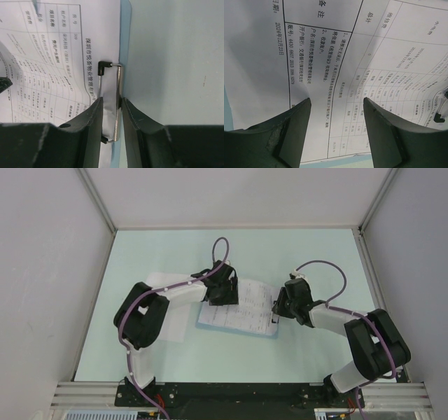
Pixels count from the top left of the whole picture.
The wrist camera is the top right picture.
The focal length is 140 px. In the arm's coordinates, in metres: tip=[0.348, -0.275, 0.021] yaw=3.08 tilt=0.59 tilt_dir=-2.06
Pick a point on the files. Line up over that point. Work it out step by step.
Files: pixel (329, 52)
Spot straight below the gripper: (331, 95)
Offset right in the picture: about -0.003 m
Offset up in the picture: about 0.053 m
Picture right, in the arm's axes = (cos(yaw), sin(yaw)) = (cos(3.08), sin(3.08)) = (-0.998, 0.062)
Picture up, in the arm's axes = (-sin(yaw), cos(yaw)) = (-0.062, -0.998)
Move = offset right * picture right + offset up * picture up = -0.003 * (-0.998, 0.062) + 0.053 * (-0.062, -0.998) = (0.000, -0.053) m
Target = tip + move = (0.348, -0.275) + (0.000, -0.053) = (0.348, -0.328) m
Length of the move = sqrt(0.000^2 + (-0.053)^2) = 0.053 m
Lined up before moving (within 0.02 m)? 0.053 >= 0.02, so no
